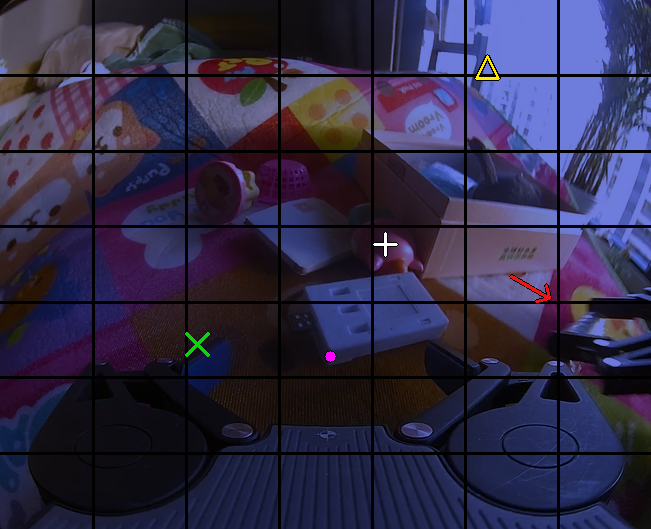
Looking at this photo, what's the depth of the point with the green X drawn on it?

around 15.4cm

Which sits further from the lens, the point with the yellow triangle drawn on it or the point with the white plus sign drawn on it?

the point with the yellow triangle drawn on it

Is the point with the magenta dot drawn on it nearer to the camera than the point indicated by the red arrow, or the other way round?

the point with the magenta dot drawn on it

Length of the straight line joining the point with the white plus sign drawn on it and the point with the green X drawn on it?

around 13.4cm

